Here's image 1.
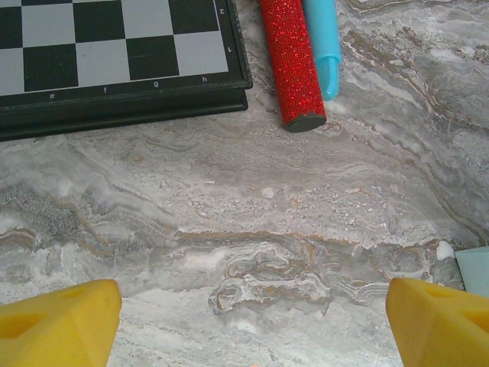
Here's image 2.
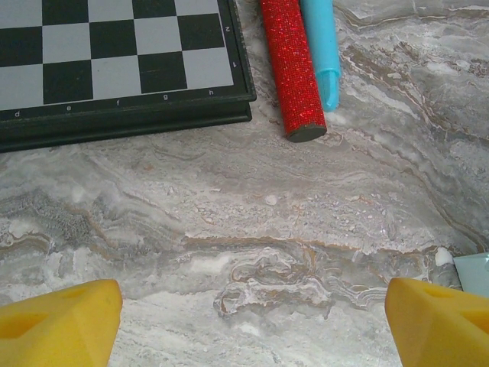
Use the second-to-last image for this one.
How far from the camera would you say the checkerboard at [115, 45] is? 248 mm.
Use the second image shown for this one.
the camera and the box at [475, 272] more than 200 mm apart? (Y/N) Y.
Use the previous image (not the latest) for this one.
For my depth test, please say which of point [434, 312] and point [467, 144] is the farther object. Point [467, 144].
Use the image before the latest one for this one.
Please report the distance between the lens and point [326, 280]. 266 mm.
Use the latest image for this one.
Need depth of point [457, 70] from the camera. 355 mm.
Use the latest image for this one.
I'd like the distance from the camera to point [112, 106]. 253 mm.
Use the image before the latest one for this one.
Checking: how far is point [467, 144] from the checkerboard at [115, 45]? 359 mm.
